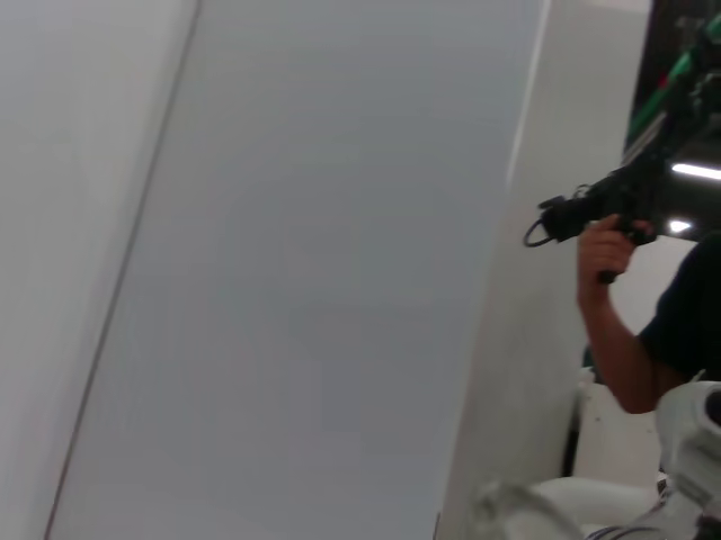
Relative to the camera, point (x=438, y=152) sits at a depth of 73 centimetres.
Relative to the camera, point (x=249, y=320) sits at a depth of 74 centimetres.
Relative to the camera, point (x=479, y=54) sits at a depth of 74 centimetres.
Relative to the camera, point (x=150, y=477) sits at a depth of 72 centimetres.
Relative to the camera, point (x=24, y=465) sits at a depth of 67 centimetres.
